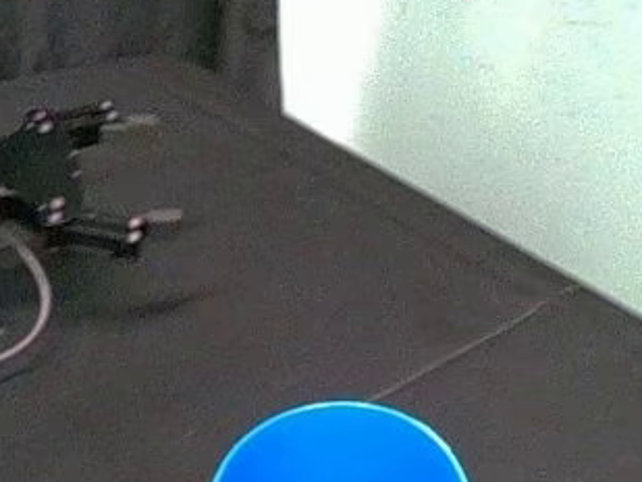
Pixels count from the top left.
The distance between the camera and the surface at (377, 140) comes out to 115 cm.
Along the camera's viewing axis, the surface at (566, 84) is 88 cm out.
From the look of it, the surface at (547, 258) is 96 cm from the camera.
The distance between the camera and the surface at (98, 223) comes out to 44 cm.
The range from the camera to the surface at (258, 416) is 45 cm.
